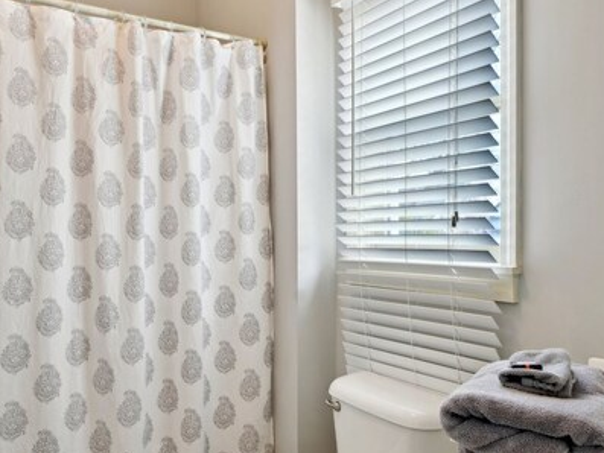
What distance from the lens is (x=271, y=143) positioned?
6.65ft

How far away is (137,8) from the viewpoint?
8.12 ft

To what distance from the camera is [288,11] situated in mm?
1900

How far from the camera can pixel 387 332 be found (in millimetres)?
1681

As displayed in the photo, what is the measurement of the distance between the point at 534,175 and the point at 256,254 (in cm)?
104

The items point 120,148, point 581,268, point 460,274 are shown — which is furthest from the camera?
point 120,148

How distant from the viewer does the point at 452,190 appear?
149cm

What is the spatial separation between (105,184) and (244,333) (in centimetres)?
72

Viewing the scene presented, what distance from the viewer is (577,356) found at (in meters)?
1.18

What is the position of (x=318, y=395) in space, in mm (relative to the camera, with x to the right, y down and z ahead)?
(62, 624, 1900)

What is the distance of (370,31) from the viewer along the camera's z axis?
5.85 ft

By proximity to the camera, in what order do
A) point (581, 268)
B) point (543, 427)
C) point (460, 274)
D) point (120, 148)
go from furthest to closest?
point (120, 148) → point (460, 274) → point (581, 268) → point (543, 427)

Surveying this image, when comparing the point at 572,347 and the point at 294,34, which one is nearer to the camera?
the point at 572,347

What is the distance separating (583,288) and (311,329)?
3.17ft

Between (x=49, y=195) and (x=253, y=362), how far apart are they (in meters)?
0.91

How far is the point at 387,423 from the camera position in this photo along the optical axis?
4.60 feet

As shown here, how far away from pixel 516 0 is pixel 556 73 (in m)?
0.23

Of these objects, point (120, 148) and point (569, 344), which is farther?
point (120, 148)

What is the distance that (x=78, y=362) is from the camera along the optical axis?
5.47 ft

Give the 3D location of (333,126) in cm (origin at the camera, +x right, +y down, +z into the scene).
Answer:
(12, -37, 195)

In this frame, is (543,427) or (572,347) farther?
(572,347)

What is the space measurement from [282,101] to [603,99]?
1113 mm

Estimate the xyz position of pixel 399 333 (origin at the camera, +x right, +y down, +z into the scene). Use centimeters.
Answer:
(31, 34, 164)
